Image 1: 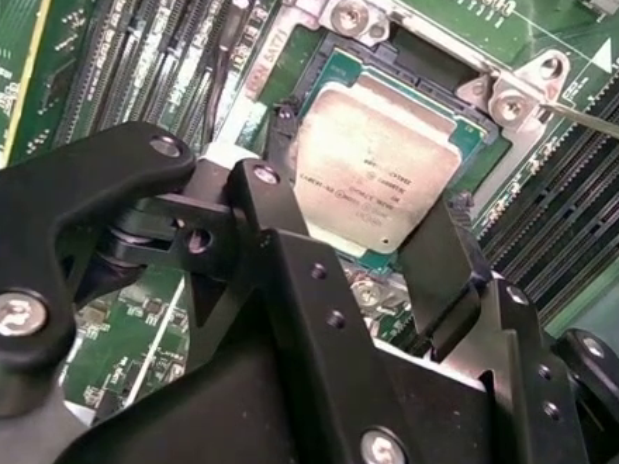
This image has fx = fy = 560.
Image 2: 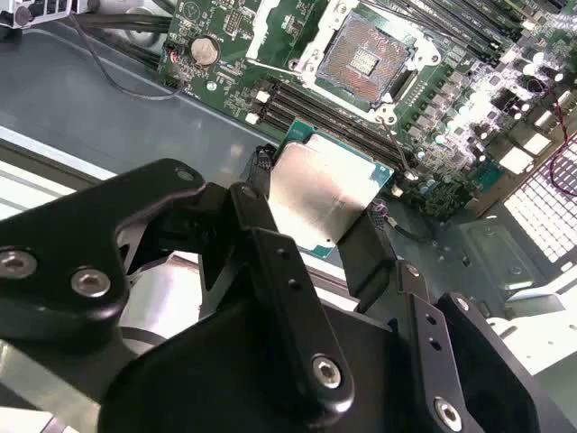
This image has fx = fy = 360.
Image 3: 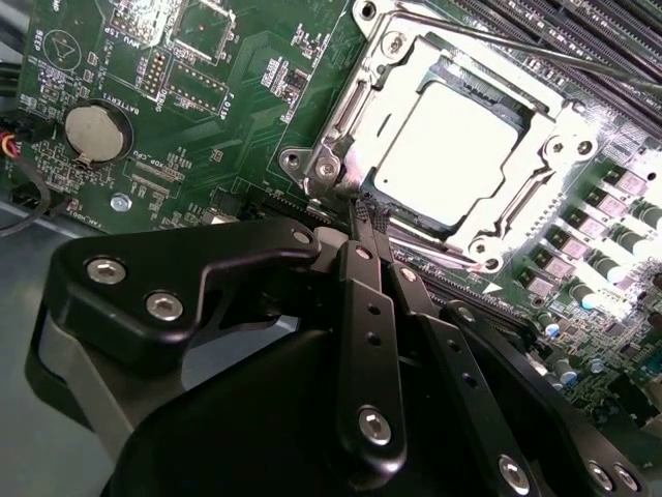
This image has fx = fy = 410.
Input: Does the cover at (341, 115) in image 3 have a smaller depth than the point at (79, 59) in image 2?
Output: yes
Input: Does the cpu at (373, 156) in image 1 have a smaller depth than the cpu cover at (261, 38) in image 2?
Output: yes
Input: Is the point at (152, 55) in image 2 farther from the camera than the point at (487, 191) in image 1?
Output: yes
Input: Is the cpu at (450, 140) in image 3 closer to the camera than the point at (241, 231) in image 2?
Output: no
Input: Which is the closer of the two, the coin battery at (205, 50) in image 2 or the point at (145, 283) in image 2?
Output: the coin battery at (205, 50) in image 2
